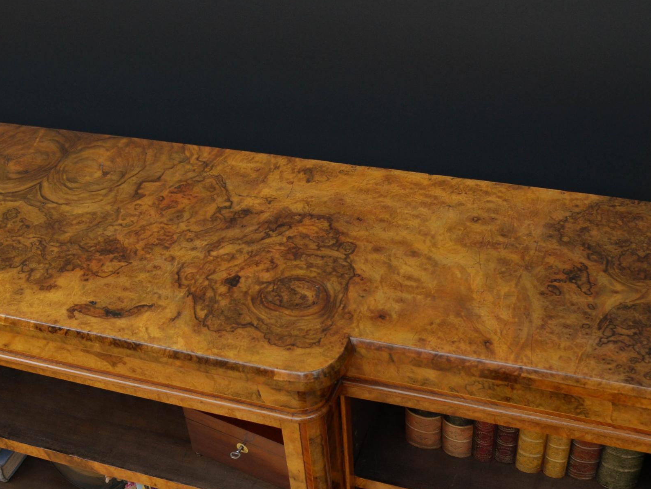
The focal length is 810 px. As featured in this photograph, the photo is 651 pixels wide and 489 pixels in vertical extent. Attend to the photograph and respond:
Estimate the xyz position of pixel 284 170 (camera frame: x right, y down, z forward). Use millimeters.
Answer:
(-77, -137, 1514)

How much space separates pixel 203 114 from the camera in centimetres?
180

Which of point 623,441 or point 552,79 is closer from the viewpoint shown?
point 623,441

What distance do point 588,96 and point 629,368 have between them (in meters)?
0.61

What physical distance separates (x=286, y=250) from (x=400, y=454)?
0.44 meters

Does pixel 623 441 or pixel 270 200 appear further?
pixel 270 200

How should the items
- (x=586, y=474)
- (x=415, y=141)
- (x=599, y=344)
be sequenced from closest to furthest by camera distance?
(x=599, y=344) < (x=586, y=474) < (x=415, y=141)

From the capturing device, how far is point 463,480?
141 cm

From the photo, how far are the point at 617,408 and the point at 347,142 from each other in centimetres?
83

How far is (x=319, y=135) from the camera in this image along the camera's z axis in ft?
5.71

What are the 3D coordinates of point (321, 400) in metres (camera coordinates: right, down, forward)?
(-0.01, 0.23, 1.20)

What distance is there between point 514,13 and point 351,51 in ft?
1.04

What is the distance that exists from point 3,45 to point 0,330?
897 mm

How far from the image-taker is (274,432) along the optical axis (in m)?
1.41

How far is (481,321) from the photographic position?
46.9 inches

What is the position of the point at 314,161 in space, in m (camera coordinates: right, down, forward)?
(-0.02, -0.16, 1.53)

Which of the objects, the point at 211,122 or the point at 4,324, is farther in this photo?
the point at 211,122

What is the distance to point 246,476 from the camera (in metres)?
1.50

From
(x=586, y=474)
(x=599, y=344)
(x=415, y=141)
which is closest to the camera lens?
(x=599, y=344)

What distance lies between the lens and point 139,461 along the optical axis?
5.02 feet

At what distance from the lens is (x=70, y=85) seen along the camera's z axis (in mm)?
1886

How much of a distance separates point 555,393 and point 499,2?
718 millimetres

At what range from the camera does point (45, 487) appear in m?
1.83
